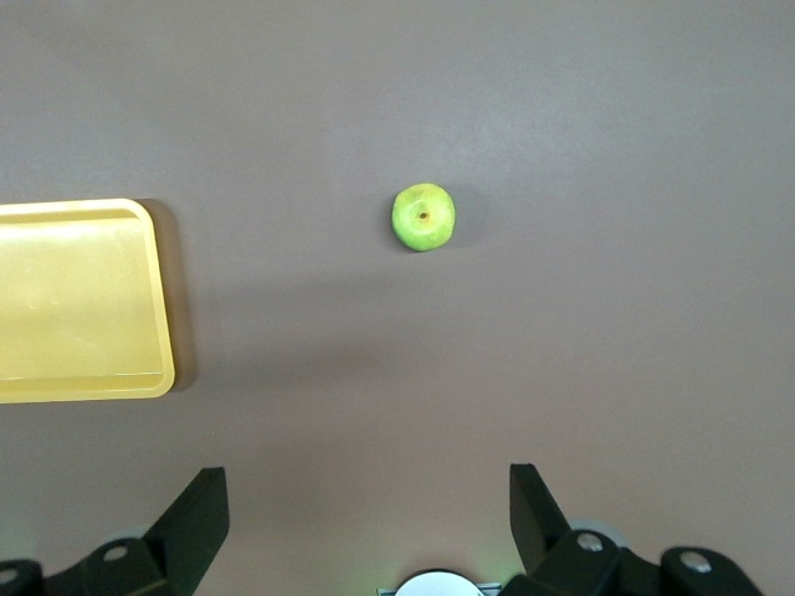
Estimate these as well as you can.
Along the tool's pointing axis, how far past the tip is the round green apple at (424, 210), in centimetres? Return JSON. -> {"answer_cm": 39.8}
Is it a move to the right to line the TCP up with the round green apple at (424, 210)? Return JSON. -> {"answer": true}
